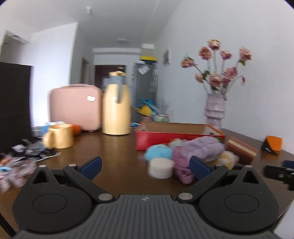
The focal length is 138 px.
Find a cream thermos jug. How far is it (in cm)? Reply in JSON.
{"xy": [116, 106], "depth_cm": 62.6}
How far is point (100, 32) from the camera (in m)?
2.866
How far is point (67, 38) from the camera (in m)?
2.222
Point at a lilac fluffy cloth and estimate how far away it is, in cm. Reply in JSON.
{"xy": [202, 147], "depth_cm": 27.5}
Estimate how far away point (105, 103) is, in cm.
63.8
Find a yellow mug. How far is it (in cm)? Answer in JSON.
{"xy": [60, 135], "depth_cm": 41.4}
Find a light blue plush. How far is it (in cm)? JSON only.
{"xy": [158, 151], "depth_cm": 38.0}
